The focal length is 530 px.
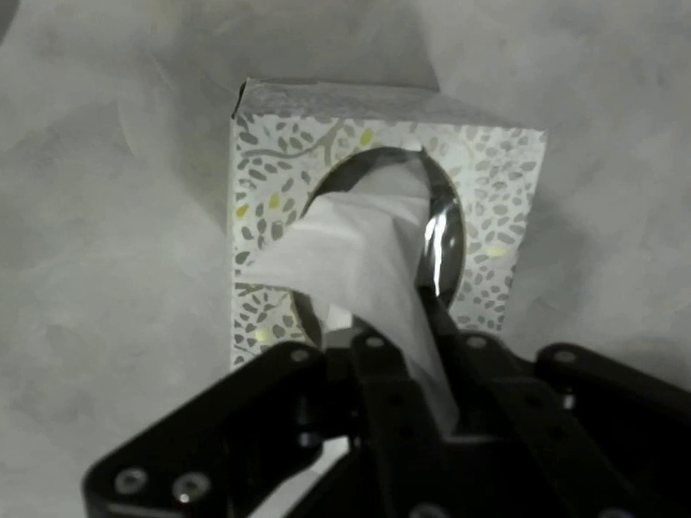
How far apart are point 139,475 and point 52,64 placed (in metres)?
0.280

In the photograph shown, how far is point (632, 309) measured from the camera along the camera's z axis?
15.77 inches

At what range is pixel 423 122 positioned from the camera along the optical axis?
0.190m

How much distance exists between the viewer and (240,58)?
295 mm

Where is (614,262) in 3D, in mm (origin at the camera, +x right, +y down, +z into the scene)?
(184, 2, 381)

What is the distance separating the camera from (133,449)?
0.087m

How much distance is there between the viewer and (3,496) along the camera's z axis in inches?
15.98

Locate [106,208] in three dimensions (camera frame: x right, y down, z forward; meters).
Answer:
(-0.150, -0.031, 0.320)

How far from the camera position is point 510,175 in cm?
20.1

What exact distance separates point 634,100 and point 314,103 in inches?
8.94

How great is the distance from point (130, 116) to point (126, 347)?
16.2 cm

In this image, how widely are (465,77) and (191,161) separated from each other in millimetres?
170

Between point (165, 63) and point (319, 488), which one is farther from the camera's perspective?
point (165, 63)

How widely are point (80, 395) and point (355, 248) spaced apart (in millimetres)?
313

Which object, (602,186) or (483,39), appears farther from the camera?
(602,186)

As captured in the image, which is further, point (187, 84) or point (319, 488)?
point (187, 84)

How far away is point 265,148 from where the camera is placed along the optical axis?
0.184 metres

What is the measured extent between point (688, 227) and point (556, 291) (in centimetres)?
9.4

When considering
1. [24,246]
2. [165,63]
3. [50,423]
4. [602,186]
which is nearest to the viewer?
[165,63]

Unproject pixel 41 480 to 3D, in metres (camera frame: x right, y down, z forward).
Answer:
(-0.243, 0.178, 0.404)

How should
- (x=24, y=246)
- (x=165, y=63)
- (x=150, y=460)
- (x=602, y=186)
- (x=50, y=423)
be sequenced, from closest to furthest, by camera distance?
1. (x=150, y=460)
2. (x=165, y=63)
3. (x=24, y=246)
4. (x=602, y=186)
5. (x=50, y=423)

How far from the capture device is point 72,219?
12.61 inches

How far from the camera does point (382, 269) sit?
0.155 metres
